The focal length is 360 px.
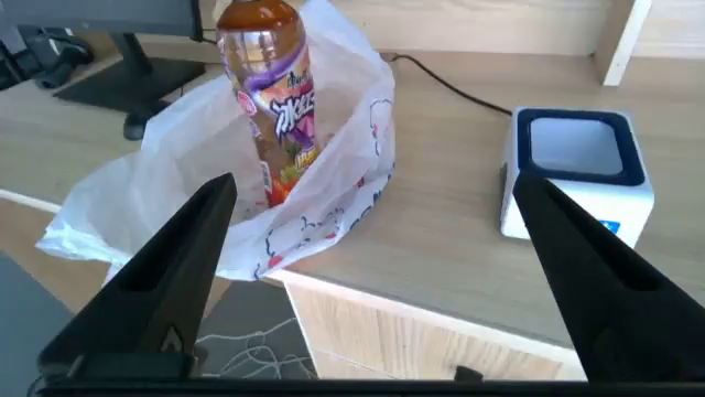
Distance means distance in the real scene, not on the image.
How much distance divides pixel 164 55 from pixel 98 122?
273 millimetres

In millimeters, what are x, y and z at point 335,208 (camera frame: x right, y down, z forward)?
(-10, 7, 303)

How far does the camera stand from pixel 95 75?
0.700 meters

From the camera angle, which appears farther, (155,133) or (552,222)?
(155,133)

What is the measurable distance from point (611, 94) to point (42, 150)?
0.801 m

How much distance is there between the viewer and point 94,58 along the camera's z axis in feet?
2.567

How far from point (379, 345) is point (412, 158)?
0.202m

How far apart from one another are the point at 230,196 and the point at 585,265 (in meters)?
0.105

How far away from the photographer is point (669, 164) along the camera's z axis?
35.4 centimetres

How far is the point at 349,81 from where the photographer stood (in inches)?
16.96

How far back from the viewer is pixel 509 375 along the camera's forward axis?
11.46 inches

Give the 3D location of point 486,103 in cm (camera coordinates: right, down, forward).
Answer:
(18.6, -13.1, 47.3)

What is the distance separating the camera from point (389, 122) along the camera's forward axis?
0.376 m

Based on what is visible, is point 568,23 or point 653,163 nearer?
point 653,163

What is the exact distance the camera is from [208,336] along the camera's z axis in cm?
129.6

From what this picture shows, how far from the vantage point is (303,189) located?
0.278 meters

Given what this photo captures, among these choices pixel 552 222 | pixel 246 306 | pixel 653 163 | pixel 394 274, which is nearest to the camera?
pixel 552 222

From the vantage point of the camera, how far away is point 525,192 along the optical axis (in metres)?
0.117

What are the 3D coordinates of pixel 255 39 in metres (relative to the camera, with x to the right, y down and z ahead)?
(-0.058, -0.102, 0.224)

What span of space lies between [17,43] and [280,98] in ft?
3.992

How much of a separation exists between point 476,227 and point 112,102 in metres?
0.619

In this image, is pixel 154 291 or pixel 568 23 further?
pixel 568 23

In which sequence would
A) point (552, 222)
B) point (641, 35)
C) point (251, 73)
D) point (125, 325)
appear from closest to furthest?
point (125, 325) → point (552, 222) → point (251, 73) → point (641, 35)
